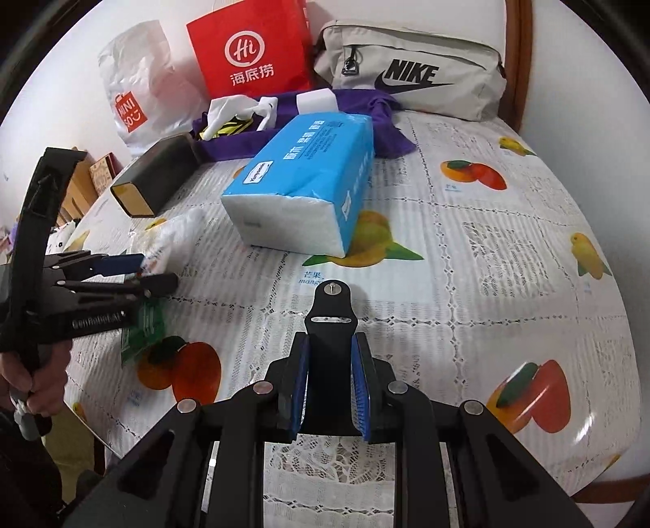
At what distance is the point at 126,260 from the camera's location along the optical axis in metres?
0.179

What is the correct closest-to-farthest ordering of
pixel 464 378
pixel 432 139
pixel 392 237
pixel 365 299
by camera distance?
pixel 464 378 → pixel 365 299 → pixel 392 237 → pixel 432 139

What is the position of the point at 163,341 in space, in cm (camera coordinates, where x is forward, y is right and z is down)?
(16.0, -13.1, 5.1)

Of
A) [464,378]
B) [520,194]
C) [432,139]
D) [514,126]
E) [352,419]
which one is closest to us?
[352,419]

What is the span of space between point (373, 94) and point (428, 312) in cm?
39.3

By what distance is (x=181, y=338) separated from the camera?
0.527 feet

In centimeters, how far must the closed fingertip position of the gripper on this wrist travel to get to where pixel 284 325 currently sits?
4.5

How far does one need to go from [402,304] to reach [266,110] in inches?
13.39

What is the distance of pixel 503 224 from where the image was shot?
0.191 m

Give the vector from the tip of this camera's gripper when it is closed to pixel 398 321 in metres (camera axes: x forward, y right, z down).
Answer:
(0.024, 0.042, -0.008)

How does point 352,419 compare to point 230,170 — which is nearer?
point 352,419

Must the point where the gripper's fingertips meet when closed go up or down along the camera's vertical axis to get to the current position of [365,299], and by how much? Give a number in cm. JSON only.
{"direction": "up", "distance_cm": 2.1}

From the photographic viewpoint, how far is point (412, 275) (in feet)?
0.560

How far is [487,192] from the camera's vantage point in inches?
8.58

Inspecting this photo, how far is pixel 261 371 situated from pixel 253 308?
0.046m

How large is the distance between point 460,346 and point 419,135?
0.295 meters

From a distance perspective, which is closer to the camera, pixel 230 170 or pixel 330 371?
pixel 330 371

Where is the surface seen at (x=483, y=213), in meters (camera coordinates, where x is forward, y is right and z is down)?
(0.201, 0.145, -0.060)

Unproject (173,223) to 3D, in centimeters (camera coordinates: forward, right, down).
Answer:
(23.9, -17.7, -5.9)

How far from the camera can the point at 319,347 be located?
0.119 meters

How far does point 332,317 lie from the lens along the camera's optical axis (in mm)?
132

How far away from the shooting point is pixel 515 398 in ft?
0.360

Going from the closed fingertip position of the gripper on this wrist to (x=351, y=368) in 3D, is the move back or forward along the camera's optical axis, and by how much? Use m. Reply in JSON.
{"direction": "back", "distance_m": 0.018}

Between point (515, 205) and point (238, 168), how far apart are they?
335mm

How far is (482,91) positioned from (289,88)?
0.378 m

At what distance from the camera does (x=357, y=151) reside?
0.185 meters

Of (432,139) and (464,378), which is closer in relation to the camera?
(464,378)
